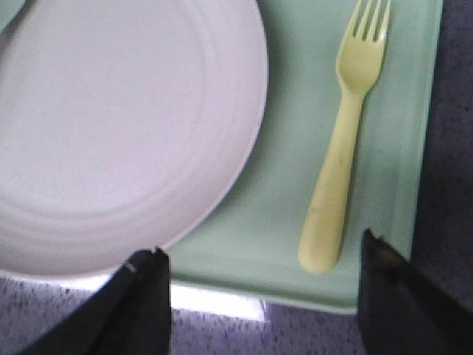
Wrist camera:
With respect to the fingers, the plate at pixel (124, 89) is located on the left.
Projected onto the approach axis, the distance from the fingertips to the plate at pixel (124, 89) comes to 20 cm.
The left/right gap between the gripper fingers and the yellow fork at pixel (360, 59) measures 6 cm right.
